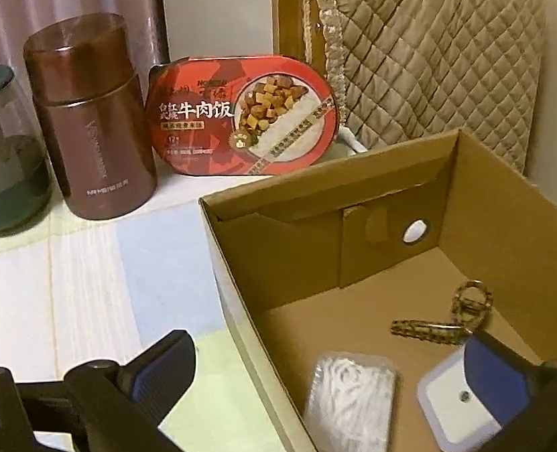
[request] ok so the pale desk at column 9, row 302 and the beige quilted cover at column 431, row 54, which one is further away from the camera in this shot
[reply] the beige quilted cover
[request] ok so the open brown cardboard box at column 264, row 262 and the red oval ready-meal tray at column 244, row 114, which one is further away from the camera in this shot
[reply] the red oval ready-meal tray
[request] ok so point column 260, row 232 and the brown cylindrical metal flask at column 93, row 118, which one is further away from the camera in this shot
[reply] the brown cylindrical metal flask at column 93, row 118
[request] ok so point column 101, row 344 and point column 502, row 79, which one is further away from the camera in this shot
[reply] point column 502, row 79
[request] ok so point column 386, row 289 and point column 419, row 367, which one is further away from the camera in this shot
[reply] point column 386, row 289
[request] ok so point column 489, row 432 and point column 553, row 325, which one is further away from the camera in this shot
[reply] point column 553, row 325
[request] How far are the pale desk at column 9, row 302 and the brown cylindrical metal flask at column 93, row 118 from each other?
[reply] 0.193 m
